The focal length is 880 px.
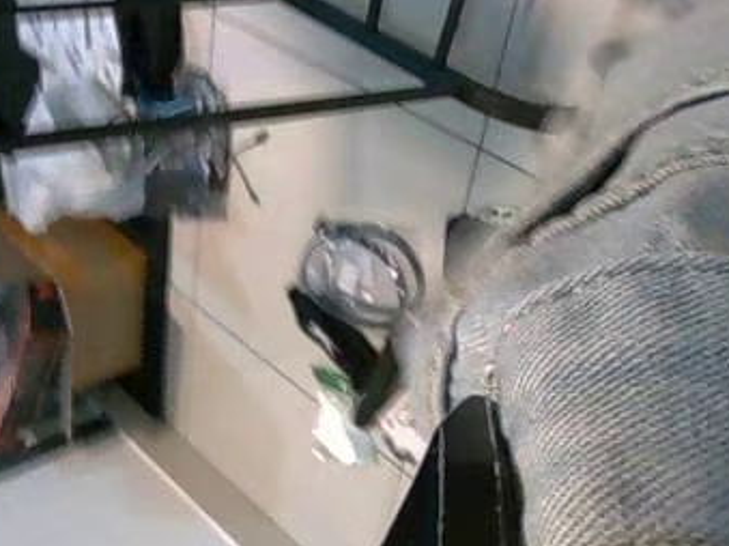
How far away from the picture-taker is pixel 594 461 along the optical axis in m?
0.07

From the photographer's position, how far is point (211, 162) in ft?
4.58

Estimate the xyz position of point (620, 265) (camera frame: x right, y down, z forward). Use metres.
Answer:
(0.026, -0.001, 0.087)

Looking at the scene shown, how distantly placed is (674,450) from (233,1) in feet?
3.42

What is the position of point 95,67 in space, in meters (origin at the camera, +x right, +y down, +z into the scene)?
(-0.422, -0.325, 1.452)

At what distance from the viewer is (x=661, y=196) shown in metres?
0.10

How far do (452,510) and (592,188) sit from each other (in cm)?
6.4

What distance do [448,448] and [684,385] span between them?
2.3 centimetres

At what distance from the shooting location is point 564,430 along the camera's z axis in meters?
0.07

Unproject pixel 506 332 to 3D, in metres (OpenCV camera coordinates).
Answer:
(0.015, 0.006, 0.093)

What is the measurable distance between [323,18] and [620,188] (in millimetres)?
944

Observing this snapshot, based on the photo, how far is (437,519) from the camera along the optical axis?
74 millimetres

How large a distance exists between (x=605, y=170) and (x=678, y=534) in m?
0.07

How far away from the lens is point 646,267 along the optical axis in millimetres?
84

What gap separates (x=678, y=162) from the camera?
105 mm

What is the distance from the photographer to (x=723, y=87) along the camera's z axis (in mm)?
121

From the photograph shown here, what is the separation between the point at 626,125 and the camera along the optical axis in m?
0.13

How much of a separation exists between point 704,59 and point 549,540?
0.298ft
